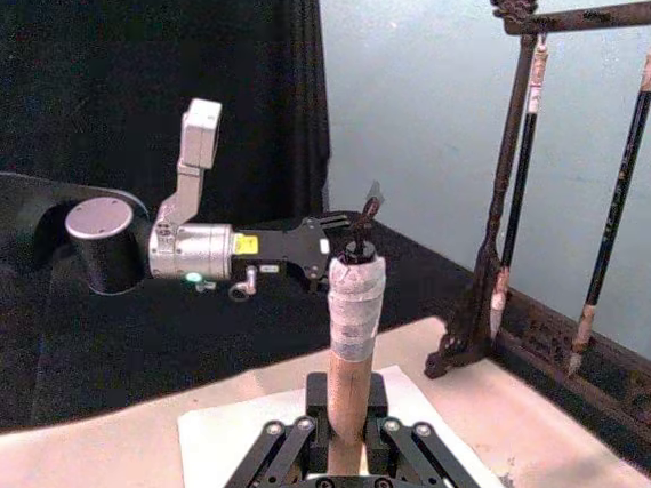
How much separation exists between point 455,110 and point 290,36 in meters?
0.486

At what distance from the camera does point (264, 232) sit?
0.475m

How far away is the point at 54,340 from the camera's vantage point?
1.801ft

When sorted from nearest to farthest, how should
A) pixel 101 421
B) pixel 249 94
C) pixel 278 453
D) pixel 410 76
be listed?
1. pixel 278 453
2. pixel 101 421
3. pixel 410 76
4. pixel 249 94

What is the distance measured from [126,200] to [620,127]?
0.527m

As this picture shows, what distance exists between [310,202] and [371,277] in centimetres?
102.7

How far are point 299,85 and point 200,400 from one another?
77.8 centimetres

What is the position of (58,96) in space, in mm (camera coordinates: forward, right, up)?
(850, -510, 282)

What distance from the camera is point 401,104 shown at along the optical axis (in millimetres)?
813

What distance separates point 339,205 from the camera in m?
1.104

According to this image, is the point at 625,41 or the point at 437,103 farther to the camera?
the point at 437,103

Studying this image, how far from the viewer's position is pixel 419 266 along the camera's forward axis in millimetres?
734

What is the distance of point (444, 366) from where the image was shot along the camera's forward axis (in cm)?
47.3

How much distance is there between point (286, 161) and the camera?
3.583 feet

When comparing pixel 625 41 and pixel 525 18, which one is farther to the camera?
pixel 625 41

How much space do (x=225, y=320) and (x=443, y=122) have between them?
0.458 meters

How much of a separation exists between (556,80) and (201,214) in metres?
0.770

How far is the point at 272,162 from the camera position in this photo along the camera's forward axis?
1.081 meters

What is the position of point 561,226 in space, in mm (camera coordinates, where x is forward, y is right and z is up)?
(566, 298, 22)

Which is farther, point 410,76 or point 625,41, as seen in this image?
point 410,76

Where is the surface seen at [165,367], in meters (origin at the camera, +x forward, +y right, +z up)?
(0.497, -0.178, -0.137)

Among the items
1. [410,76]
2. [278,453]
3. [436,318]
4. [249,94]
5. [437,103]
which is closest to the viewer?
[278,453]

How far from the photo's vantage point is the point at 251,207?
1.093 m
